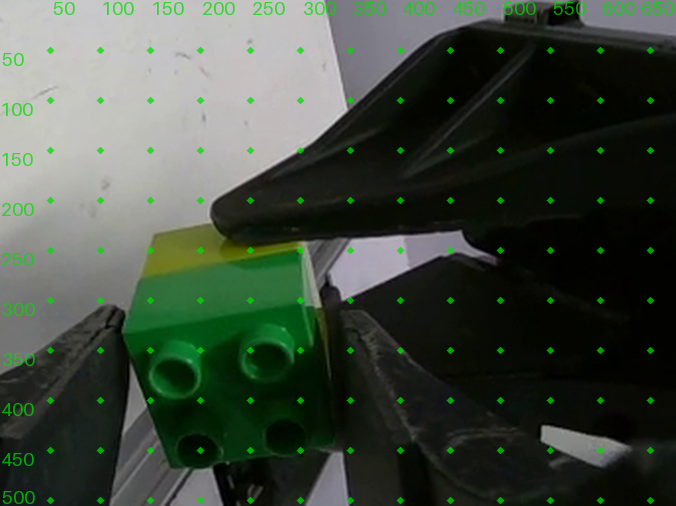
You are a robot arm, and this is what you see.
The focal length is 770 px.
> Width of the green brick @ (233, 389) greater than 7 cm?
no
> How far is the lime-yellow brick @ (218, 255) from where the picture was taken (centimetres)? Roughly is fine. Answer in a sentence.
From the viewpoint of this photo, the lime-yellow brick @ (218, 255) is 15 cm away.
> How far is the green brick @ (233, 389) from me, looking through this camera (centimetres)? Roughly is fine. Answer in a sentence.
The distance from the camera to the green brick @ (233, 389) is 14 cm.
